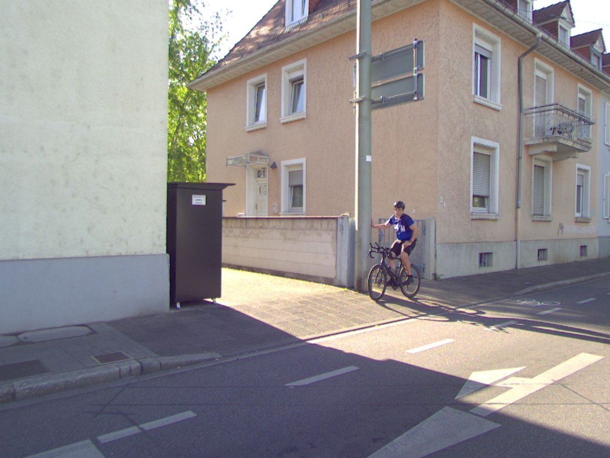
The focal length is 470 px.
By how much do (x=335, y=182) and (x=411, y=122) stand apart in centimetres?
318

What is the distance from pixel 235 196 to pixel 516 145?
34.5ft

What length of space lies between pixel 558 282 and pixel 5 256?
1228 cm

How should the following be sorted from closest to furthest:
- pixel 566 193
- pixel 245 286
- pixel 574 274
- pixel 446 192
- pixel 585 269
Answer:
1. pixel 245 286
2. pixel 446 192
3. pixel 574 274
4. pixel 585 269
5. pixel 566 193

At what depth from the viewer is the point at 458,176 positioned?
42.4 ft

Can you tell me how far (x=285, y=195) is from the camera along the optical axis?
55.4 feet

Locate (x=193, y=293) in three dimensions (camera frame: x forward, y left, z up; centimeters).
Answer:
(747, 181, -100)

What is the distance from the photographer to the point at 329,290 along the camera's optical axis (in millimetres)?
9368

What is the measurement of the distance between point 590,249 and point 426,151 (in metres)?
11.9

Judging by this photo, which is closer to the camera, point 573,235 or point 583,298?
point 583,298

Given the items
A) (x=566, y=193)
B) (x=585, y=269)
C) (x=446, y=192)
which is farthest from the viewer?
(x=566, y=193)

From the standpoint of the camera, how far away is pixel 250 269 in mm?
12624

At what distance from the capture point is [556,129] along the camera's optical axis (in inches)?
669

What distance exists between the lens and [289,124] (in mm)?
16590

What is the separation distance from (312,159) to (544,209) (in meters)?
8.77

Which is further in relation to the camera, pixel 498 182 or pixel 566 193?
pixel 566 193

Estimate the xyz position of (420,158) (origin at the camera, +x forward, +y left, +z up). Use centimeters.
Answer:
(1268, -308, 182)

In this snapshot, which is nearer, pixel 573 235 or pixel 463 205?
pixel 463 205

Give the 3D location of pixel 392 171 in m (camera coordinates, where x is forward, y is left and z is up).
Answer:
(13.35, -2.47, 1.58)

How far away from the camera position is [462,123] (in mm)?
12977

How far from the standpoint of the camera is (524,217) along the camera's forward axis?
51.9 ft

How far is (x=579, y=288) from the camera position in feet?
38.6

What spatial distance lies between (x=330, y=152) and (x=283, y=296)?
24.7 ft
